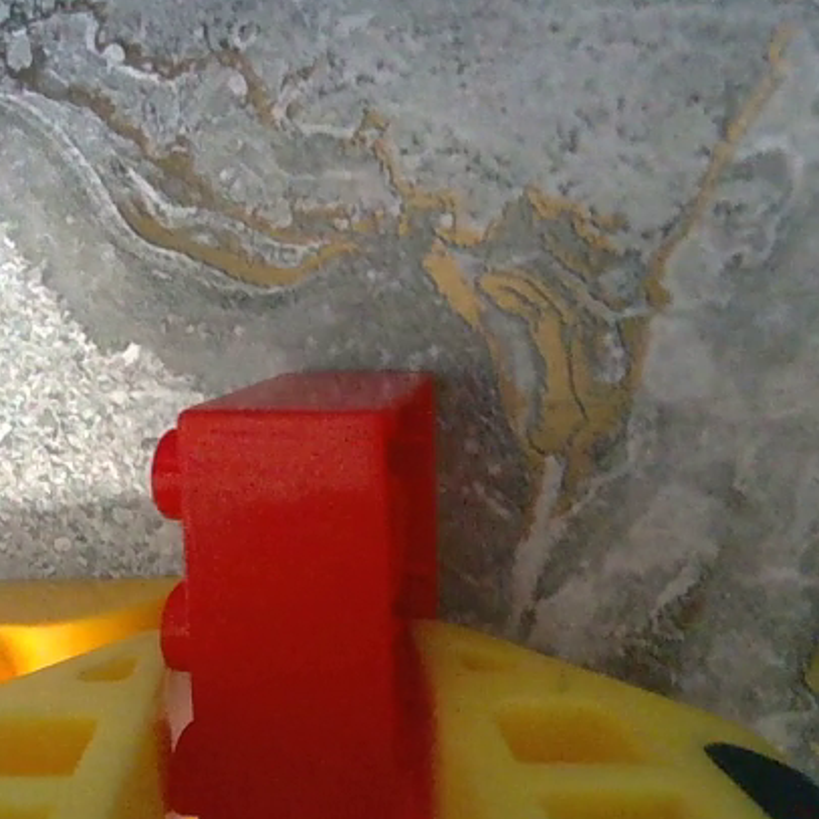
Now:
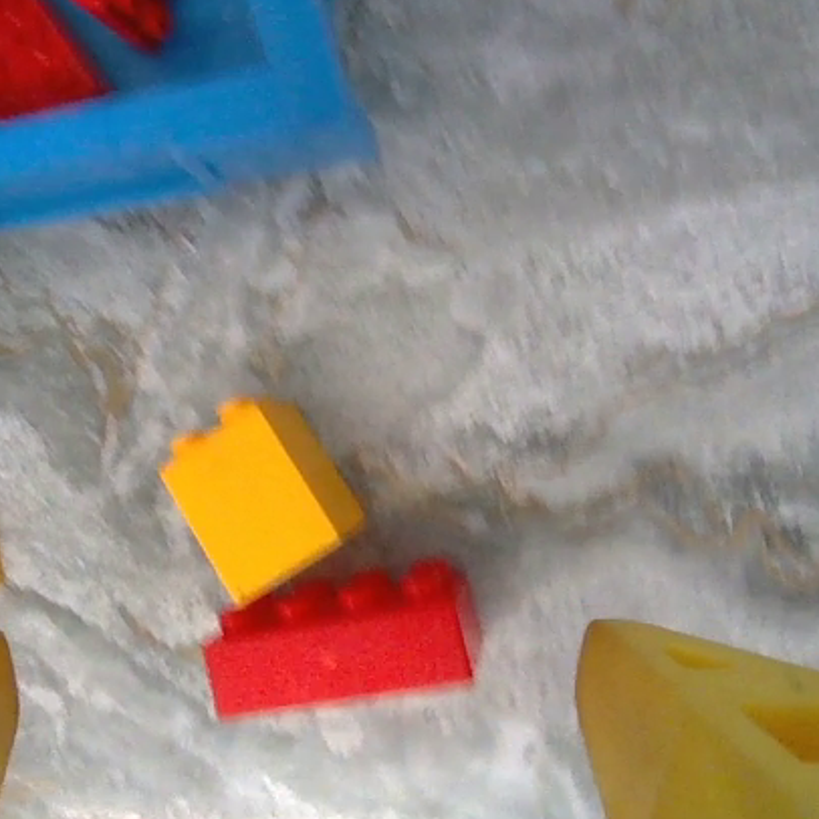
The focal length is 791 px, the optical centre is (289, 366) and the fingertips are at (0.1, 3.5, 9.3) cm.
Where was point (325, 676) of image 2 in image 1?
out of view
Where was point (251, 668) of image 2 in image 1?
out of view
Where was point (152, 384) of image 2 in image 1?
[685, 381]
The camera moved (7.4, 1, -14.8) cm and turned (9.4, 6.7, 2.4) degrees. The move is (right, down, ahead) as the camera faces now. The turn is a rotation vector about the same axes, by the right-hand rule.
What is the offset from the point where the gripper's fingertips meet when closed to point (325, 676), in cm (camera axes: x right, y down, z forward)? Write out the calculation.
Match in image 1: out of view, so can't triangulate
Estimated depth ≈ 18.4 cm
Right of the camera = (x − centre x) × depth / focal length = (325 − 289) × 18.4 / 791 = 0.8 cm
Down from the camera = (y − centre y) × depth / focal length = (676 − 366) × 18.4 / 791 = 7.2 cm
From the fingertips = (right, down, depth) − fingertips = (0.8, 7.2, 18.4) − (0.1, 3.5, 9.3) = (0.7, 3.7, 9.1) cm
Between the fingers? no
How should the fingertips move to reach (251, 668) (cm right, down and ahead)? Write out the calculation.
Match in image 1: out of view, so can't triangulate
Estimated depth ≈ 18.9 cm
Right of the camera = (x − centre x) × depth / focal length = (251 − 289) × 18.9 / 791 = -0.9 cm
Down from the camera = (y − centre y) × depth / focal length = (668 − 366) × 18.9 / 791 = 7.2 cm
From the fingertips = (right, down, depth) − fingertips = (-0.9, 7.2, 18.9) − (0.1, 3.5, 9.3) = (-1.0, 3.7, 9.6) cm
Between the fingers? no
